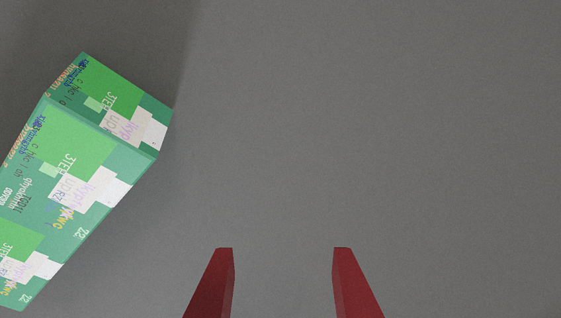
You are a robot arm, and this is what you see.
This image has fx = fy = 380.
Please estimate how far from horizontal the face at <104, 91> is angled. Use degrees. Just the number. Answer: 90
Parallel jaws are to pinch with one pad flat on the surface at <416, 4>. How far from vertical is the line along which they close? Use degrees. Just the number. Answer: 0
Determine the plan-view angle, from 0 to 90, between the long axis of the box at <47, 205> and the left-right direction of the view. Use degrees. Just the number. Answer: 48
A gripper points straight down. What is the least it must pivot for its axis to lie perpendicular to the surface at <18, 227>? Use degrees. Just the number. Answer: 0
